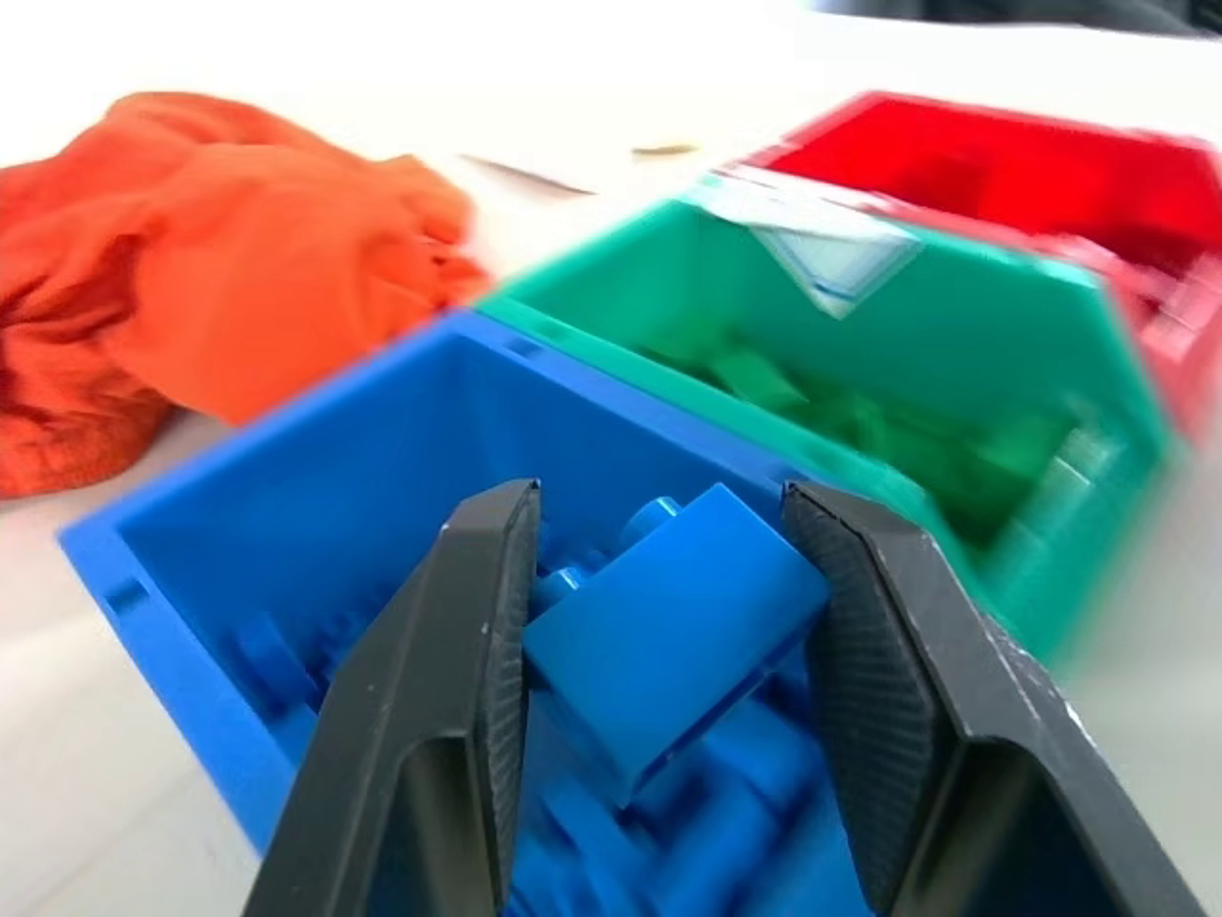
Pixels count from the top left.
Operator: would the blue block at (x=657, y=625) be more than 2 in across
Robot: no
